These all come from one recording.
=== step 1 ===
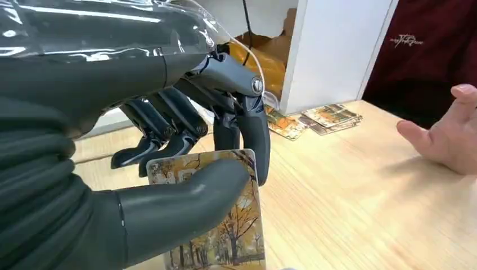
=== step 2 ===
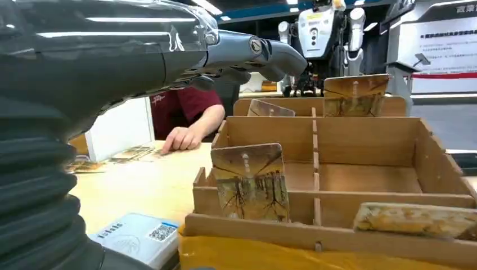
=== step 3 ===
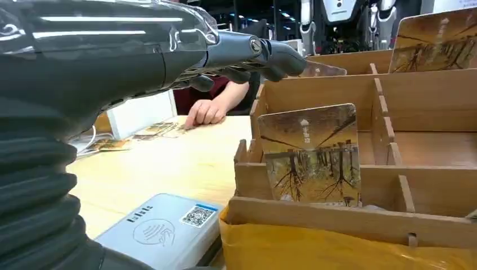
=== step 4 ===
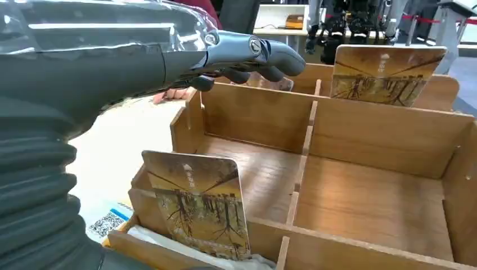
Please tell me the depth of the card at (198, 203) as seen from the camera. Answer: roughly 127 millimetres
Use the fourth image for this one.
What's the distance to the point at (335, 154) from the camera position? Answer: roughly 192 millimetres
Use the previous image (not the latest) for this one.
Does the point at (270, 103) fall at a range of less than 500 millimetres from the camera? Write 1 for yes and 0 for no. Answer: 1
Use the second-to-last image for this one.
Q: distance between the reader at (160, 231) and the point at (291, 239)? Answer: roughly 102 millimetres
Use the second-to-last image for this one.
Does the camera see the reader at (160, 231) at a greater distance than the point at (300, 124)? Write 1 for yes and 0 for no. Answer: 1
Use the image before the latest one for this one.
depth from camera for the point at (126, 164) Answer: roughly 415 millimetres
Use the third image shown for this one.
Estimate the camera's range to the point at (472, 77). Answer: roughly 179 millimetres
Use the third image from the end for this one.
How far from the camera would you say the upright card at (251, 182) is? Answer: roughly 180 millimetres
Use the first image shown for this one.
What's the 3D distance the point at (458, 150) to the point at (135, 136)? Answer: roughly 394 millimetres
